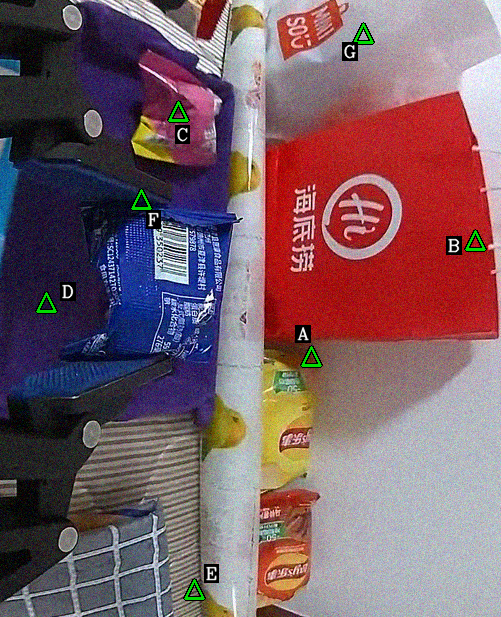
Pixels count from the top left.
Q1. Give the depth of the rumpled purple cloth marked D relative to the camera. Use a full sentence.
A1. Relative to the camera, the rumpled purple cloth marked D sits at a depth of 24.5 cm.

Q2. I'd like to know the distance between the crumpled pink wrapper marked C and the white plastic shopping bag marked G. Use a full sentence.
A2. Taking depth into account, the crumpled pink wrapper marked C and the white plastic shopping bag marked G are 21.9 cm apart.

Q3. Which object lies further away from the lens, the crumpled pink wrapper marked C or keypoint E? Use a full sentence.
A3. Comparing how far the crumpled pink wrapper marked C and keypoint E are from the camera, the farther is keypoint E.

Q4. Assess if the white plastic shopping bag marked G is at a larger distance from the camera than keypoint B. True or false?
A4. true

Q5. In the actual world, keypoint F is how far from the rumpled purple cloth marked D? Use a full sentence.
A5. The vector from keypoint F to the rumpled purple cloth marked D has a length of 19.3 cm.

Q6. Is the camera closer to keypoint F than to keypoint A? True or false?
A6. true

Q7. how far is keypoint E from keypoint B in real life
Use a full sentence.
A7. The estimated distance from keypoint E to keypoint B is 47.0 cm.

